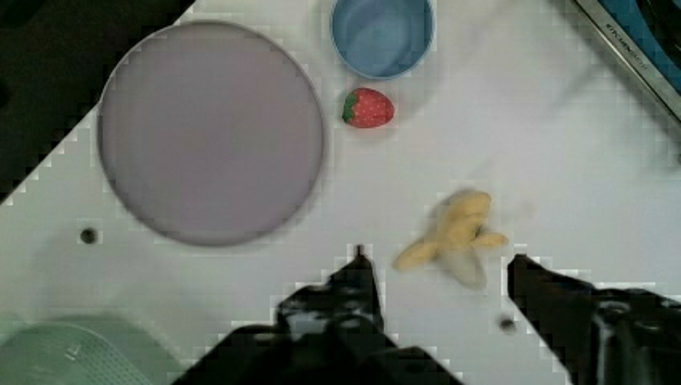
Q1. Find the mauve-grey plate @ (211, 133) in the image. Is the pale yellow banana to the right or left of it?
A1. right

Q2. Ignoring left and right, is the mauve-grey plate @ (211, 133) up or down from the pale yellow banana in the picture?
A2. up

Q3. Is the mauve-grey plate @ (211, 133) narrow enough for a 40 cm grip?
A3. yes

